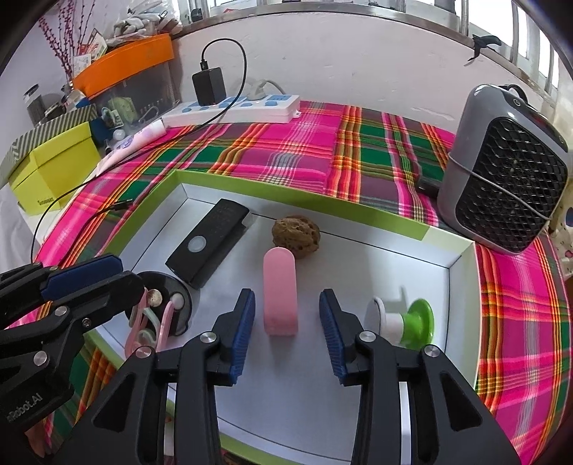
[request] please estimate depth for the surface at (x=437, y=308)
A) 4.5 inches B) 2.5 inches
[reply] A
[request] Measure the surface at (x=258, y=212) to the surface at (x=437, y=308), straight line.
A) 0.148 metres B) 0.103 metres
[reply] A
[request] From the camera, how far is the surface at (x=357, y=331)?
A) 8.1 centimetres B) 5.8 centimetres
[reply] A
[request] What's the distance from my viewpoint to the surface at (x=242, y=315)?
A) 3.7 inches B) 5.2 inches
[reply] A
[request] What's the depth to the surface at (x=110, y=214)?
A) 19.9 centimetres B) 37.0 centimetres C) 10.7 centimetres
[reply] A
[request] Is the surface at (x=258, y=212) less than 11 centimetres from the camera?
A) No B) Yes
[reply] A
